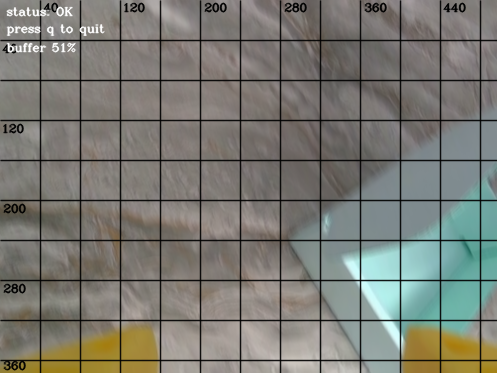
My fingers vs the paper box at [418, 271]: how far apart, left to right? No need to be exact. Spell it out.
Right: one hundred three millimetres
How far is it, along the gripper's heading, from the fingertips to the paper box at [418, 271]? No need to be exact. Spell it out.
One hundred sixty-seven millimetres
